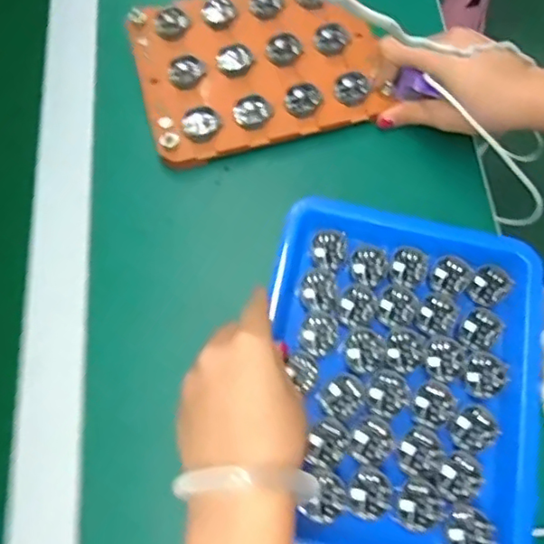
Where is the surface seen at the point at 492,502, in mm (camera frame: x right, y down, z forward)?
(126, 131, 349)

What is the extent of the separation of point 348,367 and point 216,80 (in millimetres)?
237

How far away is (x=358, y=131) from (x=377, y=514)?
0.871ft

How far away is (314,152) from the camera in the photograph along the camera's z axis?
44.7cm

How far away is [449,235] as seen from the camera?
400 mm

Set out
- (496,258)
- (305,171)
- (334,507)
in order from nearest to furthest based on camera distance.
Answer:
1. (334,507)
2. (496,258)
3. (305,171)

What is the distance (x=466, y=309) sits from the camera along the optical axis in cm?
39.8

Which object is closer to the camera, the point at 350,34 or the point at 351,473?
the point at 351,473

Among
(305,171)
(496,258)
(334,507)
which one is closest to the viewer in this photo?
(334,507)

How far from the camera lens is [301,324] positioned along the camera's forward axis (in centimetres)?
39.1

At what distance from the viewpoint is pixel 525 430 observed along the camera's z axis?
14.16 inches

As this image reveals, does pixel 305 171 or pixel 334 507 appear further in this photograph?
pixel 305 171

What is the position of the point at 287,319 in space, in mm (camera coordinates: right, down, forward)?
(10, 31, 392)

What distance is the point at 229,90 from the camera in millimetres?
442

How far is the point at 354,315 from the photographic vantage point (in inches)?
15.53

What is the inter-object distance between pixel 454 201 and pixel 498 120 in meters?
0.077

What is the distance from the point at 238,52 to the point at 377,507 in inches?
13.12

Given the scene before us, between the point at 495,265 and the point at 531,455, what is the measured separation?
121 mm

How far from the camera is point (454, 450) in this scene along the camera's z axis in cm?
36.8

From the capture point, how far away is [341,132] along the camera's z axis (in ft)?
1.461

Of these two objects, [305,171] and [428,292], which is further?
[305,171]

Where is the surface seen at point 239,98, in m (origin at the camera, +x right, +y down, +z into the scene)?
(-0.025, -0.133, 0.439)

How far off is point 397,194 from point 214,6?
0.214 metres
